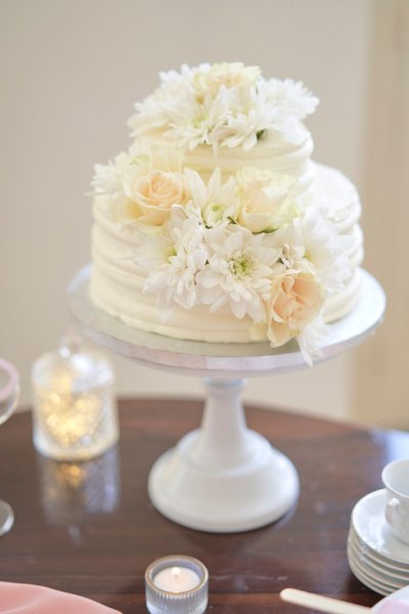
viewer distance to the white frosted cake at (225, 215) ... 101.7cm
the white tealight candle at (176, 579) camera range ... 105.1cm
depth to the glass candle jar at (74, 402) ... 129.7cm
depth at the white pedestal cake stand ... 121.1cm
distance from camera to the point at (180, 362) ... 105.5cm
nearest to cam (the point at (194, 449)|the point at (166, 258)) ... The point at (166, 258)
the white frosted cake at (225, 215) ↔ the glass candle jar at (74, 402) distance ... 36.2cm
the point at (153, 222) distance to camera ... 104.0cm
